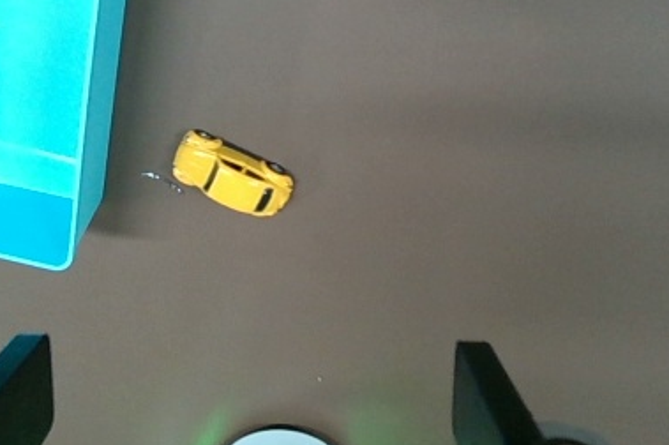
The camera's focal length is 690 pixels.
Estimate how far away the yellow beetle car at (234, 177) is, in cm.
60.5
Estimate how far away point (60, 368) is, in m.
0.709
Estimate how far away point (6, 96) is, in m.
0.614
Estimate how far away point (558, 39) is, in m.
0.566
